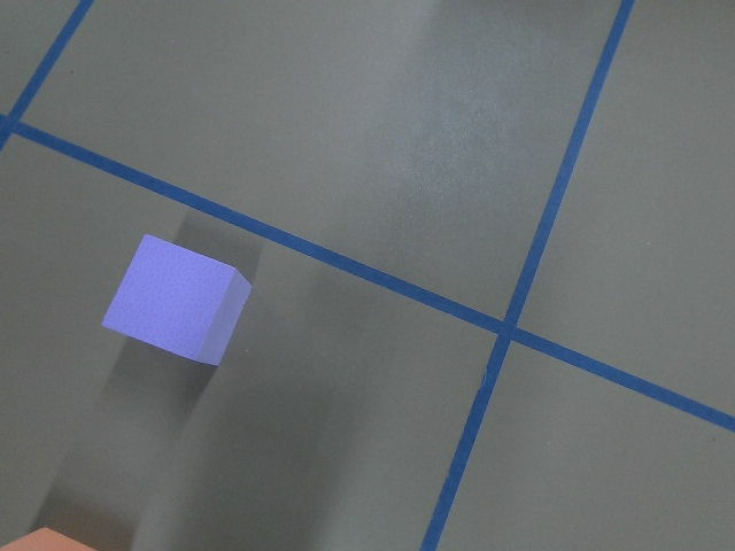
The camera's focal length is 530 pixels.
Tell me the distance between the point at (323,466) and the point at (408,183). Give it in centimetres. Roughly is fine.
21

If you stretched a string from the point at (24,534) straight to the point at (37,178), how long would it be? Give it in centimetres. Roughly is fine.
25

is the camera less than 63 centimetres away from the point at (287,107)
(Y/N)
Y

